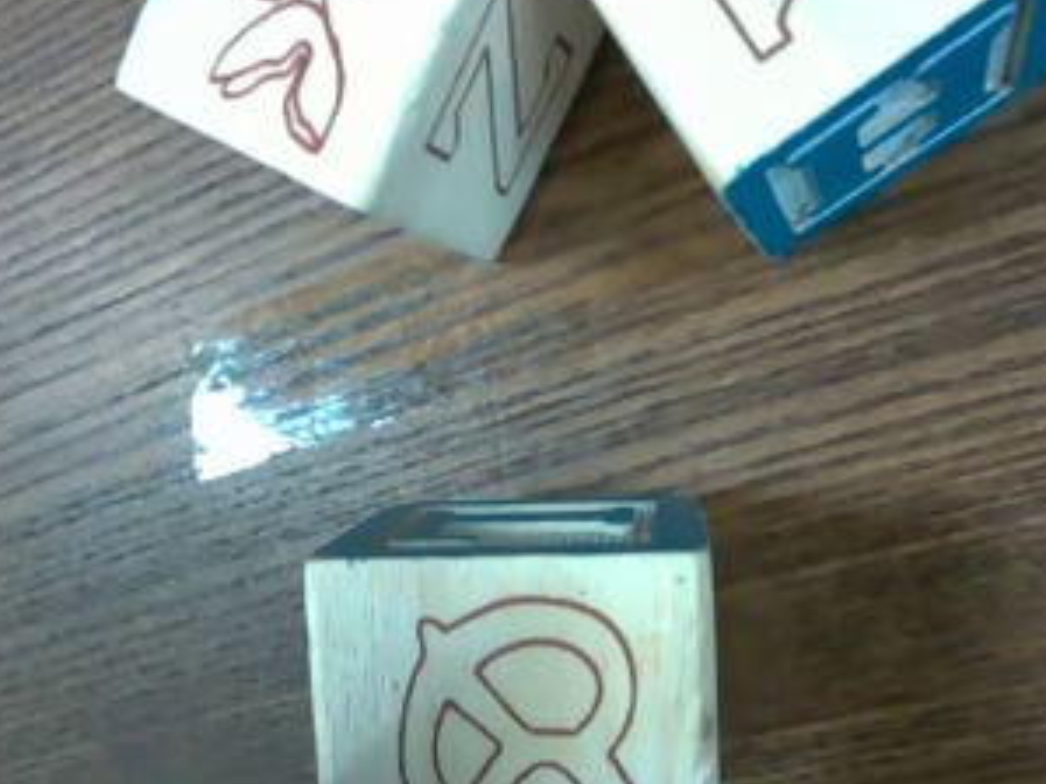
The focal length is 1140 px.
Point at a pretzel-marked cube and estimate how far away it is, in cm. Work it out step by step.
Pixel: (512, 635)
Endpoints: (316, 734), (714, 724)
Size in the image = √((714 − 316)² + (734 − 724)²) = 398 px
True size ≈ 2.9 cm
Depth = focal length × true size / size in the image = 1140 × 2.9 / 398 = 8.3 cm
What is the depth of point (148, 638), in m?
0.137
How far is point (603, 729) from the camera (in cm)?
8.0
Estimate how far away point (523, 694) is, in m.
0.081
